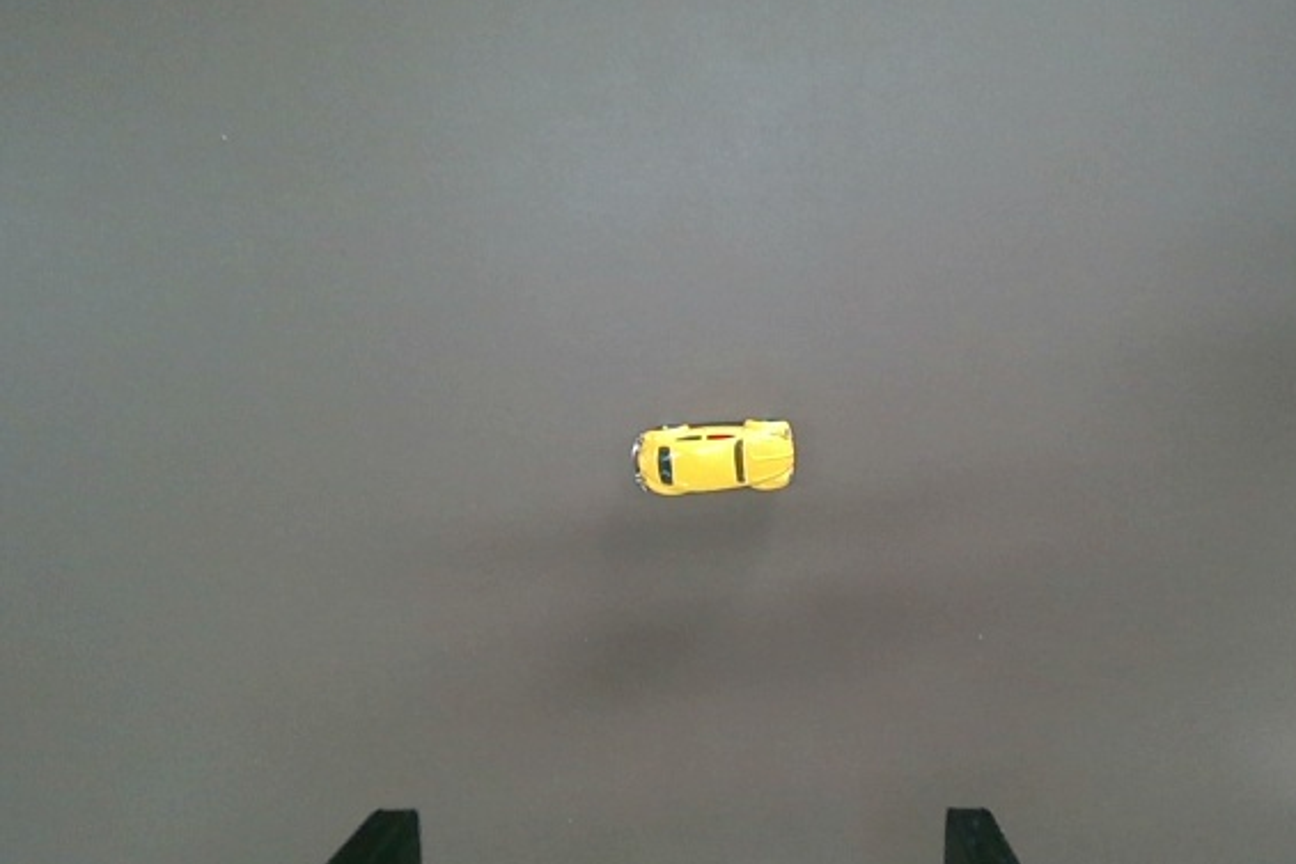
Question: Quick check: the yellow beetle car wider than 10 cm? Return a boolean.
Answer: False

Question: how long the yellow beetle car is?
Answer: 10.8 cm.

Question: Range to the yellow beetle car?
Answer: 59.0 cm.

